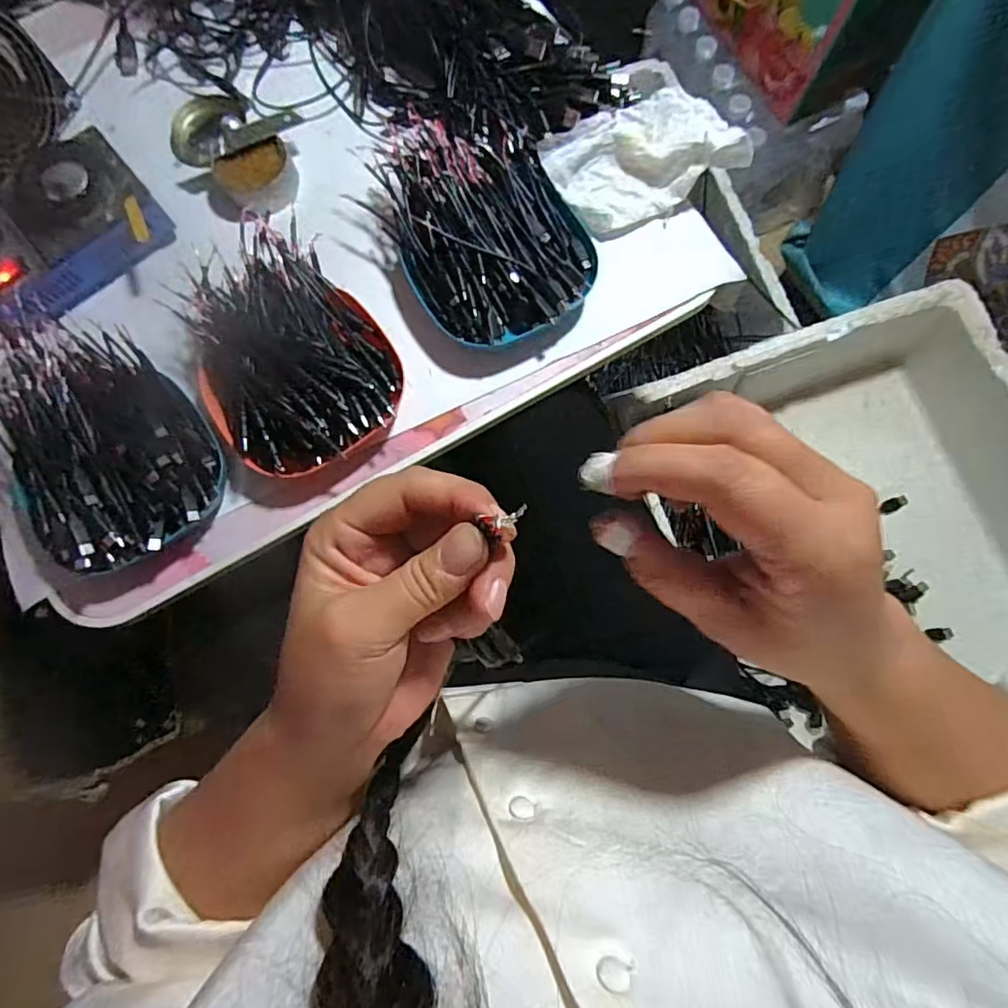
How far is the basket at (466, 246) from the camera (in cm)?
44.9
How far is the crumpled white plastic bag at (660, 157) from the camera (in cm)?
45.5
